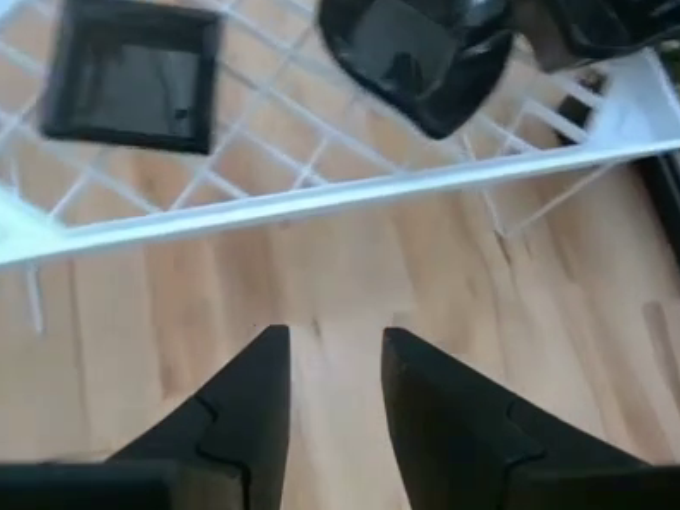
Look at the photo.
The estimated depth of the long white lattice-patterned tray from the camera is 0.205 m.
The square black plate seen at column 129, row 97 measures 0.059 m across.
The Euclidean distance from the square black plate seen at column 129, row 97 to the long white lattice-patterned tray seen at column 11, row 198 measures 0.058 m.
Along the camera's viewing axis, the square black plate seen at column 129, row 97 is 0.204 m out.
